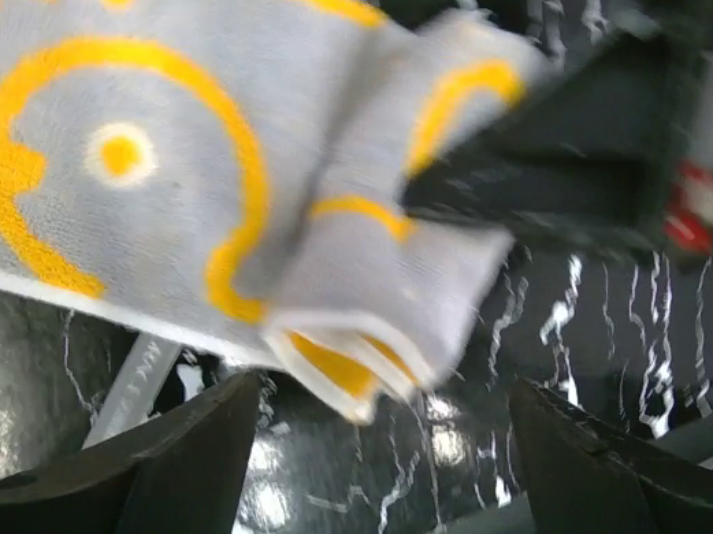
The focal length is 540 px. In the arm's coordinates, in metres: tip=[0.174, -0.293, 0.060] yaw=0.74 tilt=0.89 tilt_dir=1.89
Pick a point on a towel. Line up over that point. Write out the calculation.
Towel: at (184, 167)
Spot straight below the gripper: (345, 379)
Offset right in the image ≈ -0.046 m
Offset up in the image ≈ 0.067 m
Image right, in the arm's axes = (cos(yaw), sin(yaw)) = (cos(0.74), sin(0.74)) = (0.738, 0.674)
Image up, in the arm's axes = (-sin(yaw), cos(yaw)) = (-0.674, 0.738)
Move = offset right × image right + offset up × image up = -0.046 × (0.738, 0.674) + 0.067 × (-0.674, 0.738) = (-0.079, 0.018) m
Target = tip + move = (0.174, -0.293) + (-0.079, 0.018) = (0.095, -0.275) m
Length of the move = √((-0.079)² + 0.018²) = 0.081 m
Already lined up (within 0.02 m)? 0.081 ≥ 0.02, so no
